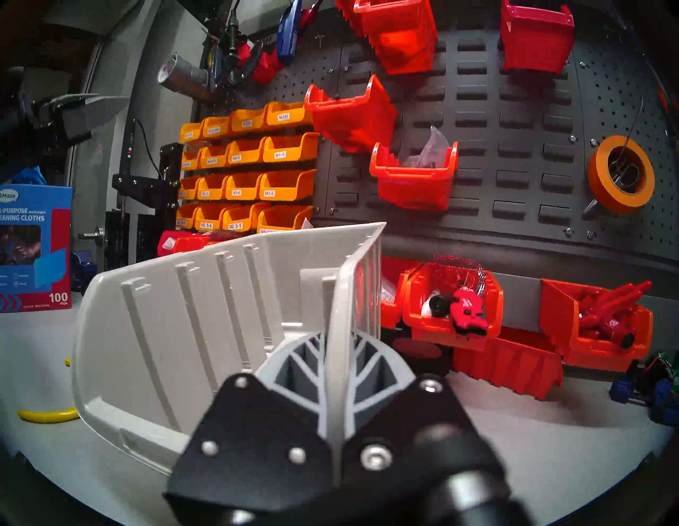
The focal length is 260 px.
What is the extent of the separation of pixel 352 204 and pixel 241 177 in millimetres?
272

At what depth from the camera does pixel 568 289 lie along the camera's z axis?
1.088 ft

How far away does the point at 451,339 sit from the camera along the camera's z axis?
0.277 metres

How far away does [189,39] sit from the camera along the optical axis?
90.6 cm

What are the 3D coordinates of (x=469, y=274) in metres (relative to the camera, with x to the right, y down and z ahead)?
(0.202, 0.020, 0.375)

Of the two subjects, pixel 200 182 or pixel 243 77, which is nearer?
pixel 243 77

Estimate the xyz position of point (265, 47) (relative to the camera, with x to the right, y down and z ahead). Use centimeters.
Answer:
(-18.0, -55.0, 58.9)

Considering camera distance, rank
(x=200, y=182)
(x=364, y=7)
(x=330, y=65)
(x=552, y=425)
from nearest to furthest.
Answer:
(x=552, y=425) < (x=364, y=7) < (x=330, y=65) < (x=200, y=182)

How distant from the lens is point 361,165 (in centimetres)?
50.0

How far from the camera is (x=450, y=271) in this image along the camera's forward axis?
396 mm

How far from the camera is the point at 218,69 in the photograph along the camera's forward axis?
0.477 meters

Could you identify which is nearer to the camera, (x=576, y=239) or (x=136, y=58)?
(x=576, y=239)

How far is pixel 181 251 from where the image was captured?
50.0cm

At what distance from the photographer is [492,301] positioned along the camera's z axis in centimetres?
26.7

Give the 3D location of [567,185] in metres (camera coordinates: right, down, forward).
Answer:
(0.368, -0.120, 0.348)

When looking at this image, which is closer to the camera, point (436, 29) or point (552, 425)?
point (552, 425)

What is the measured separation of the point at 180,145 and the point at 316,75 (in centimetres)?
35.4

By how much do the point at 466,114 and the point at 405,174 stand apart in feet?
0.742

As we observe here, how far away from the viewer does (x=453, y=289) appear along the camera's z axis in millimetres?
376

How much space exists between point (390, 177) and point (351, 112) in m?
0.114

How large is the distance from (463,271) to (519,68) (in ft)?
1.179

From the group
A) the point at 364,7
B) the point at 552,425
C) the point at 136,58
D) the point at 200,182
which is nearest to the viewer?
the point at 552,425

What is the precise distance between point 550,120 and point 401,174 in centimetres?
30.1
